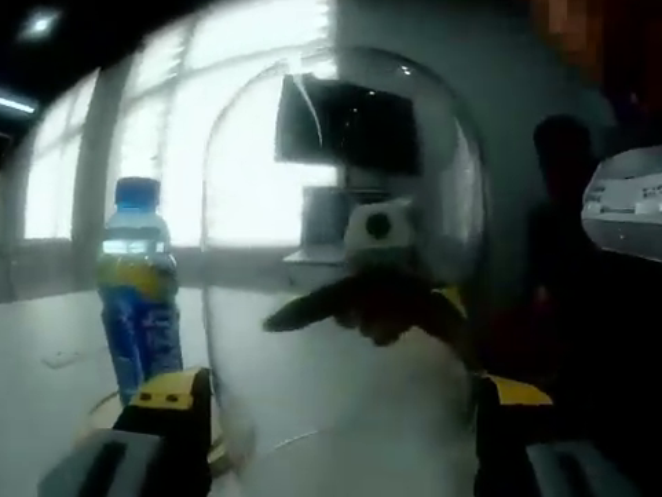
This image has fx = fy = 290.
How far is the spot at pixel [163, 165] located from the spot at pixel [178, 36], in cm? 117.8 cm
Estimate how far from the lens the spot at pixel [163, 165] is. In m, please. 1.612 m
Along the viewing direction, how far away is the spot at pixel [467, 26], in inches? 46.6 in
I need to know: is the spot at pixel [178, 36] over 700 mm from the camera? yes
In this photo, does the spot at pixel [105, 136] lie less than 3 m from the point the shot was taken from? yes
